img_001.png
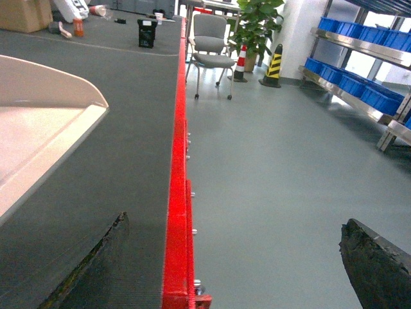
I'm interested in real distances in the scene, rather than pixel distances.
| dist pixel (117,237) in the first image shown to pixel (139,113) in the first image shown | 669 millimetres. |
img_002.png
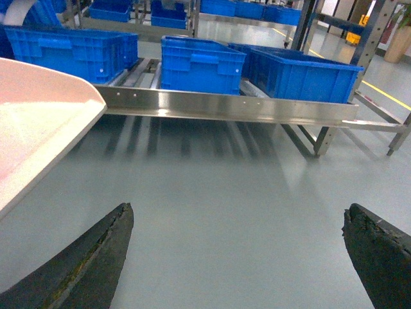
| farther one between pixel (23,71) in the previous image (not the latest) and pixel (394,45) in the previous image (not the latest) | Pixel (394,45) in the previous image (not the latest). |
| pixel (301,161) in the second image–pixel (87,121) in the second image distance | 1278 millimetres. |
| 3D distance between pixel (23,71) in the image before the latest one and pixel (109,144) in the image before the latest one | 287 millimetres. |
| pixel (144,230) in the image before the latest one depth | 381 millimetres. |
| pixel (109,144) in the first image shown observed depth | 559 millimetres. |
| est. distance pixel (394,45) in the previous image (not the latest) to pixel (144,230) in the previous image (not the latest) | 3094 millimetres. |
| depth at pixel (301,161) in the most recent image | 1389 millimetres. |
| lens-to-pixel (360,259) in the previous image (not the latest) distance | 86 millimetres. |
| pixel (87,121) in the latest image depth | 279 millimetres. |
